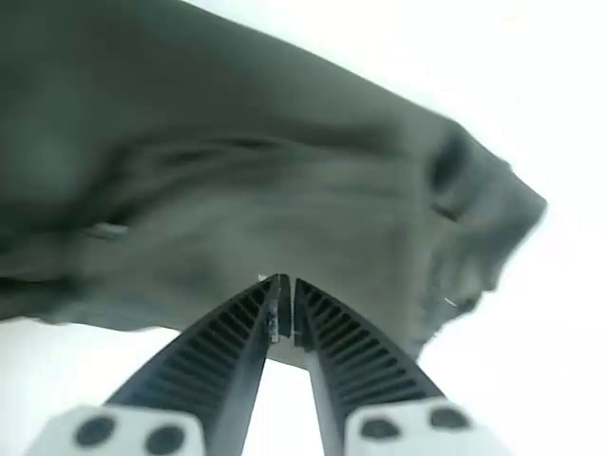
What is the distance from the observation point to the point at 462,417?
7.4 centimetres

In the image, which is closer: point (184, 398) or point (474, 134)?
point (184, 398)

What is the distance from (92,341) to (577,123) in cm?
22.5

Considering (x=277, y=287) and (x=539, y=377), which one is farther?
(x=539, y=377)

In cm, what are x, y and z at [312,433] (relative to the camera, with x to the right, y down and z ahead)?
(0.7, 10.6, 21.7)

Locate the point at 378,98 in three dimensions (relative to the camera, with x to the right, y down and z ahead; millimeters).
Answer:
(30, -46, 162)

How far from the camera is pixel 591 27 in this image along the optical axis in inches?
6.17

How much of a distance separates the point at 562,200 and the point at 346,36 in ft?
0.368

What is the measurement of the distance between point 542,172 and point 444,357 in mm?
95

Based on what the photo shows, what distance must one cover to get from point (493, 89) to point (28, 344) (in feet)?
0.744

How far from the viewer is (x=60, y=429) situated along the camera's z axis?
0.224ft

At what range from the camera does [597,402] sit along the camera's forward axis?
0.712 feet

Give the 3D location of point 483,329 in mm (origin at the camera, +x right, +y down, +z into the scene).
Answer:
(86, 50, 201)

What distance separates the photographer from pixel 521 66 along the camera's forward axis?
6.36 inches

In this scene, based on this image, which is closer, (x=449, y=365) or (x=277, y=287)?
(x=277, y=287)

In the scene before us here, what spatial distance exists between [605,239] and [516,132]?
0.216ft

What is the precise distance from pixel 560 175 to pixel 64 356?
23.1cm

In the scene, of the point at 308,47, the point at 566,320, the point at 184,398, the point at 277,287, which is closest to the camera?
the point at 184,398

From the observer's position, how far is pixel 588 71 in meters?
0.163

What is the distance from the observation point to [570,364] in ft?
0.686

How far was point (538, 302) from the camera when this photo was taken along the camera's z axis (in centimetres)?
19.7

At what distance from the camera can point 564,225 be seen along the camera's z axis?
0.184 metres

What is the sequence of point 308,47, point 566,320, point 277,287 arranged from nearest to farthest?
point 277,287
point 308,47
point 566,320
